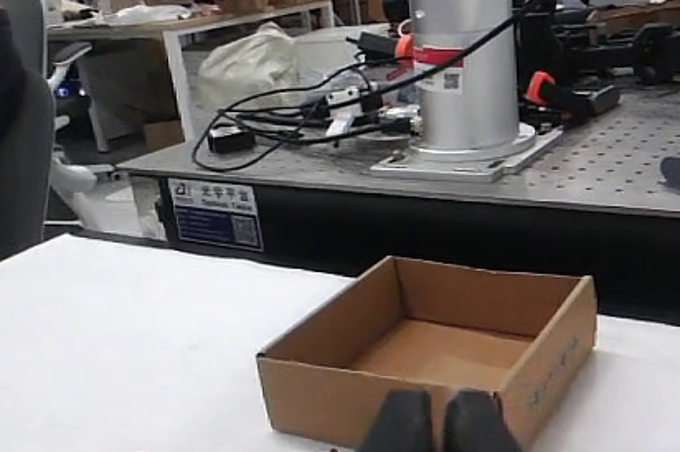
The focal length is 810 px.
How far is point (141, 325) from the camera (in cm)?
64.0
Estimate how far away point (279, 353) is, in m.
0.47
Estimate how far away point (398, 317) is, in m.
0.58
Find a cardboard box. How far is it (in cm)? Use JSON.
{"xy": [439, 329], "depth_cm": 57.2}
